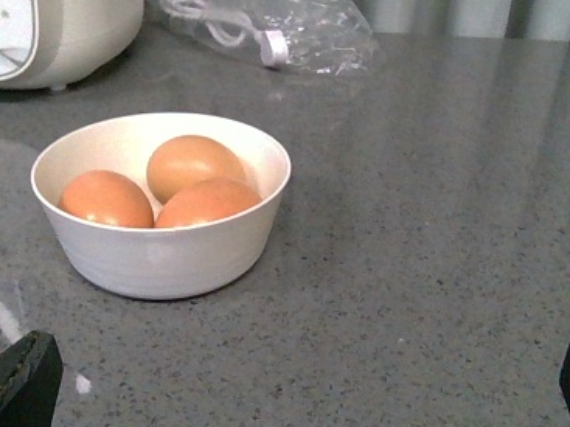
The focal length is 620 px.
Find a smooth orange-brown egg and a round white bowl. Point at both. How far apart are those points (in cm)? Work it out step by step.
Smooth orange-brown egg: pixel (101, 196), depth ≈ 26.8 cm
Round white bowl: pixel (135, 263), depth ≈ 25.2 cm
Offset in the image plane ≈ 3.3 cm
Depth offset = 26.8 - 25.2 = 1.6 cm
Total distance = sqrt(offset in the image plane^2 + depth offset^2) = sqrt(3.3^2 + 1.6^2) = 3.7 cm
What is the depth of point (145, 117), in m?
0.335
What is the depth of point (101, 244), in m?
0.248
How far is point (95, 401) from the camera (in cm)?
22.7
